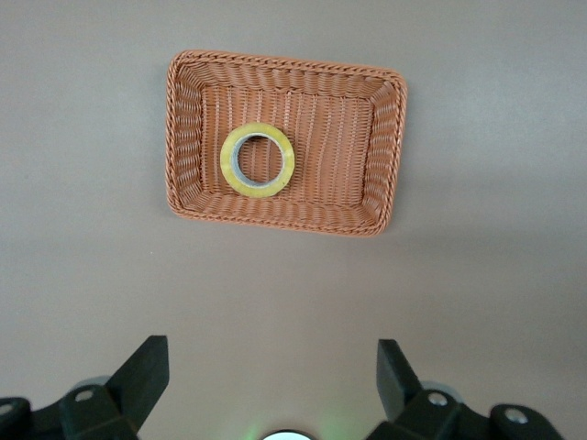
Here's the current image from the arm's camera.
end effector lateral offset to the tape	5.9 centimeters left
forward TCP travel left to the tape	39.6 centimeters
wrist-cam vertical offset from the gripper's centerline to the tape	8.3 centimeters up
